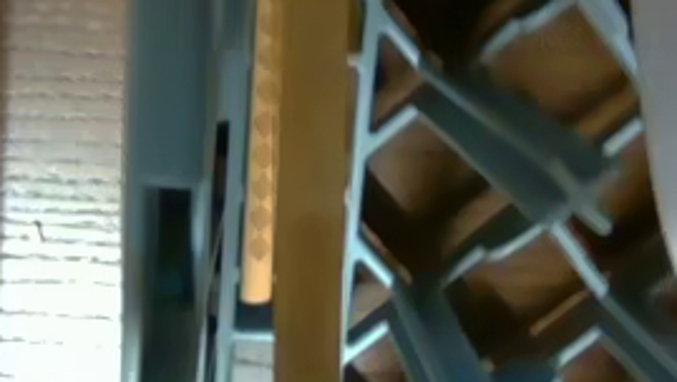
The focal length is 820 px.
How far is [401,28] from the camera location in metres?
0.18

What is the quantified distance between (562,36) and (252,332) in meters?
0.10

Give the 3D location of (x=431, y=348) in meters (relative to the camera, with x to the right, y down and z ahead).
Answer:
(0.019, 0.033, 0.171)

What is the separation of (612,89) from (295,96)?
0.467 feet

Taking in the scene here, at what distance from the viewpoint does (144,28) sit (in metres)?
0.09

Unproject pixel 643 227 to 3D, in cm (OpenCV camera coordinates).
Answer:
(7.7, 0.9, 21.4)

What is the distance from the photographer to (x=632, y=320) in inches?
7.76

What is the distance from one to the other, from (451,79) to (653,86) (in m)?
0.08

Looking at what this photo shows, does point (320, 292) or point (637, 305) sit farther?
point (637, 305)

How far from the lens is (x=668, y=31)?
0.282 feet

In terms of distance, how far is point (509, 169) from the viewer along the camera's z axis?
0.13 metres

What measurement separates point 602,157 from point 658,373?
88mm

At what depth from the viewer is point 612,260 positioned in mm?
214

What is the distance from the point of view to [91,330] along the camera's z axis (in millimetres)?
207

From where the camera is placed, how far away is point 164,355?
0.343ft

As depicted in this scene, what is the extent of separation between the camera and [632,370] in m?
0.19

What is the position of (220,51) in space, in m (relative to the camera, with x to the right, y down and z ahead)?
(-0.014, -0.016, 0.095)

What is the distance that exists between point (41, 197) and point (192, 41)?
0.12 metres

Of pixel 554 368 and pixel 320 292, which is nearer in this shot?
pixel 320 292
